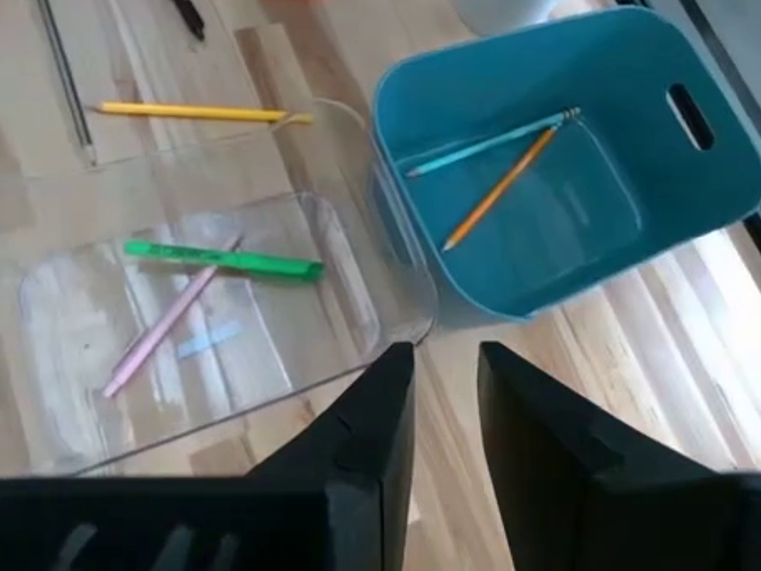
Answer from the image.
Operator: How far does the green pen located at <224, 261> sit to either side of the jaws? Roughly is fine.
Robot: I'd say 14 cm to the left.
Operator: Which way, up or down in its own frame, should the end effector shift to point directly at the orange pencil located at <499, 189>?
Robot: In the gripper frame, the vertical direction toward the orange pencil located at <499, 189> is down.
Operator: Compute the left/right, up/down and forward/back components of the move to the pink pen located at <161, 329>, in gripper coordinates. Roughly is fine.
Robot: The TCP reaches the pink pen located at <161, 329> after a tool-frame translation of 18 cm to the left, 11 cm down and 24 cm forward.
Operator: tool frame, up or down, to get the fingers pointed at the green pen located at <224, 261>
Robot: In gripper coordinates, the vertical direction toward the green pen located at <224, 261> is down.
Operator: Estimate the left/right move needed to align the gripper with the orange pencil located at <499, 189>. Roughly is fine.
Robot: For the orange pencil located at <499, 189>: 8 cm to the right.
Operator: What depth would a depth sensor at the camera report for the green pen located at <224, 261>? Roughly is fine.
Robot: Its depth is about 40 cm.
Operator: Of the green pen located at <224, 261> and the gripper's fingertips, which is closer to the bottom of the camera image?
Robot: The gripper's fingertips are closer to the bottom edge than the green pen located at <224, 261>.
